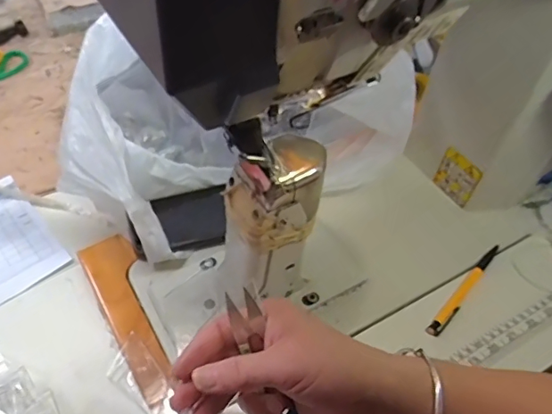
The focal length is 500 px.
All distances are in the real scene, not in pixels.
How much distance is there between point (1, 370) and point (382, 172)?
457mm

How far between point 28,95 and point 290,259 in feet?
2.018

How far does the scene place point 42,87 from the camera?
84.5cm

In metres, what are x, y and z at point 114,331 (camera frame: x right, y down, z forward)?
(-0.156, 0.121, 0.477)

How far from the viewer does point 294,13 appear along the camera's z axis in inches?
9.29

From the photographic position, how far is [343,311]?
0.509 meters

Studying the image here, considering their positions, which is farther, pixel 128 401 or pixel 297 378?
pixel 128 401

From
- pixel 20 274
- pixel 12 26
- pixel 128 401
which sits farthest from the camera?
pixel 12 26

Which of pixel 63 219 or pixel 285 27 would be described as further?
pixel 63 219

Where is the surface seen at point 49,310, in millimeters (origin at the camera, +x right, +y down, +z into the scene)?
(-236, 107, 508)

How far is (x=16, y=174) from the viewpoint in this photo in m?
0.671

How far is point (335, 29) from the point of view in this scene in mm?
267

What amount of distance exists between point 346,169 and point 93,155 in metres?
0.297

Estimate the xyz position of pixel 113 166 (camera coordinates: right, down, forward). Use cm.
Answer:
(-16.2, -4.0, 49.0)

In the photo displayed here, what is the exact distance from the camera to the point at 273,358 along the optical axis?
0.973 feet

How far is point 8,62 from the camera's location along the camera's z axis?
0.912 m

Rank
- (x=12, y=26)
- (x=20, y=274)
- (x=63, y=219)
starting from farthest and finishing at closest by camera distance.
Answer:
(x=12, y=26) > (x=63, y=219) > (x=20, y=274)

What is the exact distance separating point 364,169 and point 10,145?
51.6cm

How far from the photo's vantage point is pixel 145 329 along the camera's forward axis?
0.475 m

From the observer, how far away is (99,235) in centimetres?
58.3

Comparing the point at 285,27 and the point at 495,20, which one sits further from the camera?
the point at 495,20

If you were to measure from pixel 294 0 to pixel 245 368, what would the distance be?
204 millimetres

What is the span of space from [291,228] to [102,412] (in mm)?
230
